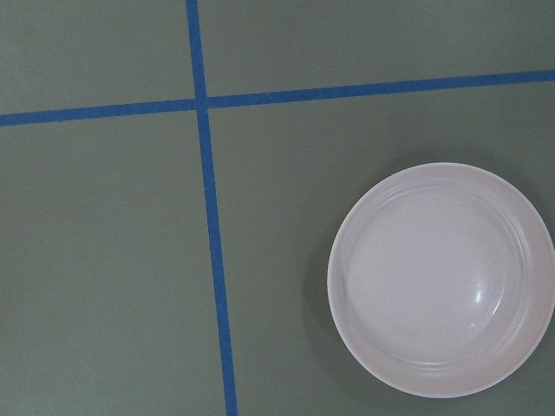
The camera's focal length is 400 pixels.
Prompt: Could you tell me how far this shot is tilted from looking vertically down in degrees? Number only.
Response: 3

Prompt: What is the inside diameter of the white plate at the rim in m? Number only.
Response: 0.194

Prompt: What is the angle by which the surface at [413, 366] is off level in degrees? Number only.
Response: 28

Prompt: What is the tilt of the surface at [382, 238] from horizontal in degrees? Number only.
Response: 4

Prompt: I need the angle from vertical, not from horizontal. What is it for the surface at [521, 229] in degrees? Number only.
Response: 63

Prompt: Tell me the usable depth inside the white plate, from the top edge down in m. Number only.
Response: 0.019

